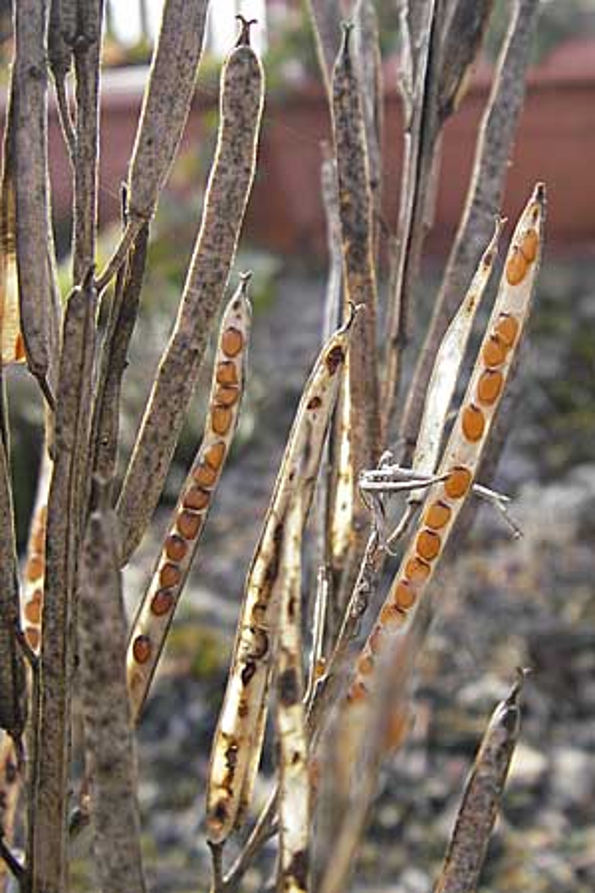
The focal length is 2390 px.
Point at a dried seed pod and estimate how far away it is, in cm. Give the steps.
Location: (60, 584)
Edge pixels: (48, 888), (90, 274)
Size in the image = sqrt((90 - 48)**2 + (888 - 274)**2) = 615 px
Actual size ~ 6.2 cm
Distance = focal length * actual size / size in the image = 2390 * 6.2 / 615 = 24.1 cm
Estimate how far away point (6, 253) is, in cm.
26.1
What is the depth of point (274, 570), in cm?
23.0
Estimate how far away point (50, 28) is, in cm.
24.8
